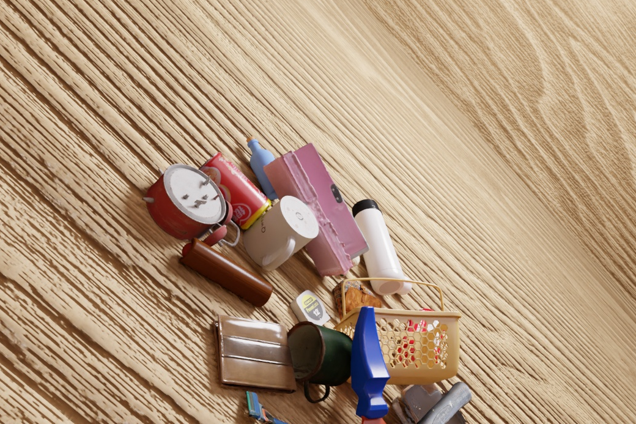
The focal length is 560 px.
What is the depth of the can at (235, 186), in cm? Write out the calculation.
Opposite edges: (204, 163), (259, 217)
Physical size parallel to the image plane ≈ 12.7 cm
Size in pixels = √((259 - 204)² + (217 - 163)²) = 77 px
Depth = focal length × physical size / size in pixels = 560 × 12.7 / 77 = 92.4 cm
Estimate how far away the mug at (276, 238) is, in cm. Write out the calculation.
Opposite edges: (249, 256), (309, 208)
Physical size parallel to the image plane ≈ 12.6 cm
Size in pixels = √((309 - 249)² + (256 - 208)²) = 77 px
Depth = focal length × physical size / size in pixels = 560 × 12.6 / 77 = 91.6 cm
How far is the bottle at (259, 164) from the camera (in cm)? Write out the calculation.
Opposite edges: (249, 137), (274, 200)
Physical size parallel to the image plane ≈ 12.8 cm
Size in pixels = √((274 - 249)² + (200 - 137)²) = 68 px
Depth = focal length × physical size / size in pixels = 560 × 12.8 / 68 = 105.4 cm
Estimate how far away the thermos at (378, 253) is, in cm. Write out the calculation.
Opposite edges: (365, 199), (391, 294)
Physical size parallel to the image plane ≈ 21.3 cm
Size in pixels = √((391 - 365)² + (294 - 199)²) = 98 px
Depth = focal length × physical size / size in pixels = 560 × 21.3 / 98 = 121.7 cm
